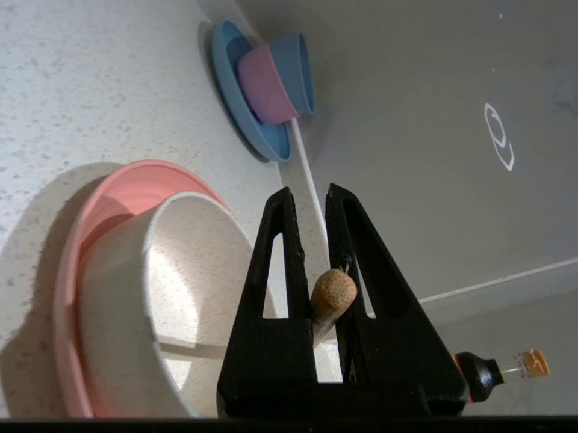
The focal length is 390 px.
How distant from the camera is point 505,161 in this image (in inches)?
19.45

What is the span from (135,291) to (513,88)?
55.3 cm

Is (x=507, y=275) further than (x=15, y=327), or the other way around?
(x=507, y=275)

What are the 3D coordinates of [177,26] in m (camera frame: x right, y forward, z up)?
(-0.114, 0.392, 0.193)

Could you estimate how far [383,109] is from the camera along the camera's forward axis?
0.58 meters

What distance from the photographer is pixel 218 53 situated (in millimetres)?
439

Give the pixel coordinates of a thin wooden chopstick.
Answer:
[333, 291]

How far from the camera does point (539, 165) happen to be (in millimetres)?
478

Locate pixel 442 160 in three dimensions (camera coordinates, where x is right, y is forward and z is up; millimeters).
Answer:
(202, 527, 74)

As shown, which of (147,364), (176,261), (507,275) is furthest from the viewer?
(507,275)

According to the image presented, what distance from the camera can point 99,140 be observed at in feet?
0.73

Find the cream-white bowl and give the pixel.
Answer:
(158, 288)

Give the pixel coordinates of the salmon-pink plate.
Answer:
(127, 186)

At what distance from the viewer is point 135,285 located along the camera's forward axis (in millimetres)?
130

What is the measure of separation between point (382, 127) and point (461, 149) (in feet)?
0.37

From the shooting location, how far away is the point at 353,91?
24.04 inches

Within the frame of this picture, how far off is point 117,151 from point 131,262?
0.406 feet

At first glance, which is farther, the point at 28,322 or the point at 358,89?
the point at 358,89

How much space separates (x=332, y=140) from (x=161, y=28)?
310 mm

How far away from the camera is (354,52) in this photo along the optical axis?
62.2 cm

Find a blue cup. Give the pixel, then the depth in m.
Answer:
[294,72], 0.499 m

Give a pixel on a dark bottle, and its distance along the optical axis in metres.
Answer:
(489, 370), 0.508 metres
